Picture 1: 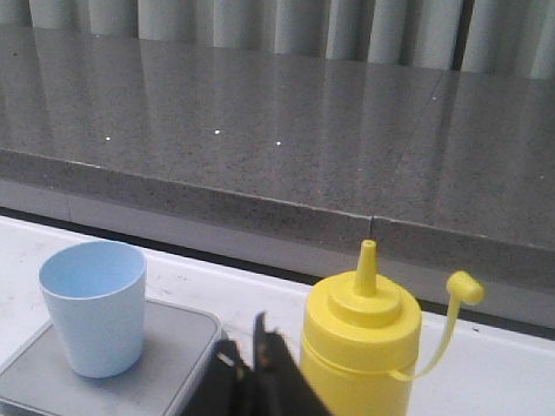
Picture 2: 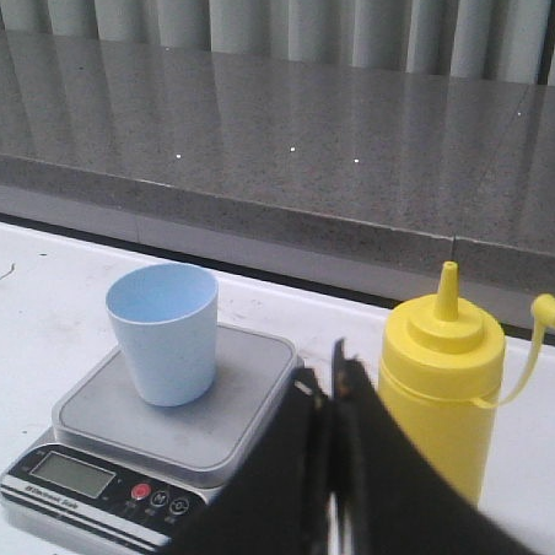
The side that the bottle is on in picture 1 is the right.
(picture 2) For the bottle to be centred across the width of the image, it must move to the left.
